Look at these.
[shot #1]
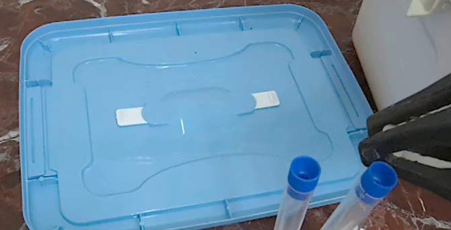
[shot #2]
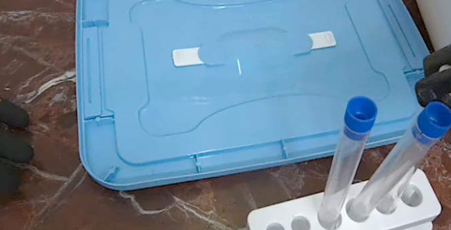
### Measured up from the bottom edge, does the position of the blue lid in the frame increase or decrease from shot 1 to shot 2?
increase

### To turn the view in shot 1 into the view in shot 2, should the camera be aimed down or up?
down

